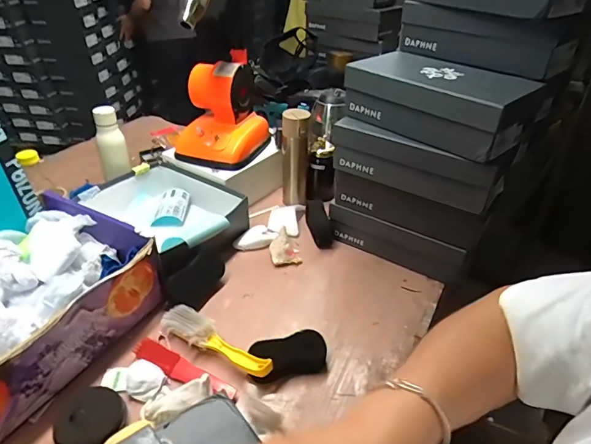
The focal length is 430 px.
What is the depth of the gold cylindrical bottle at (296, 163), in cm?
104.8
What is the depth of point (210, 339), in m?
0.688
